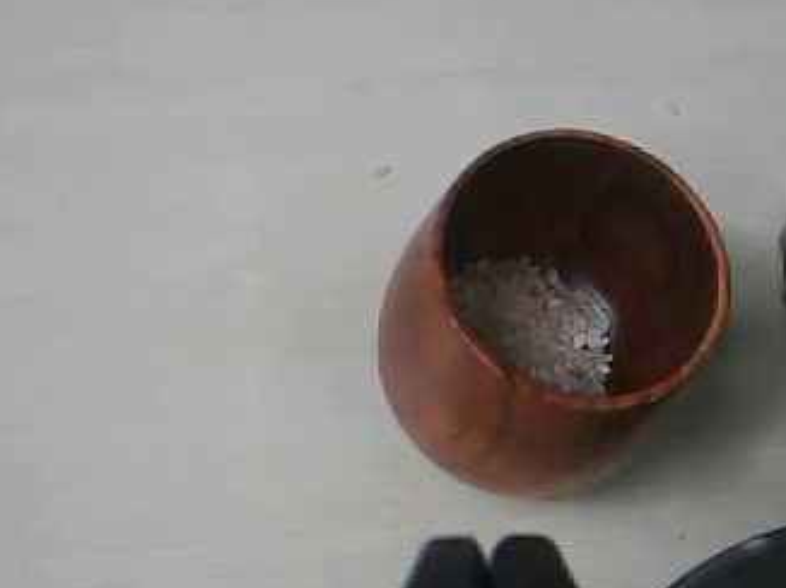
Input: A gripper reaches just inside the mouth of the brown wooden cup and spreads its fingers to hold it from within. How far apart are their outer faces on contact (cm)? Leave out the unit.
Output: 6.3
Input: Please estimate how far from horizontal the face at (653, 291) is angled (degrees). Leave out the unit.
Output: 88
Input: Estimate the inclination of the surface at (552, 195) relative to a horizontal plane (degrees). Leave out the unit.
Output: 84
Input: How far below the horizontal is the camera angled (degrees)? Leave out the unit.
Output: 64
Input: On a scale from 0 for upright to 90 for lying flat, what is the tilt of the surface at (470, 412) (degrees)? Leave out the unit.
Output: 6
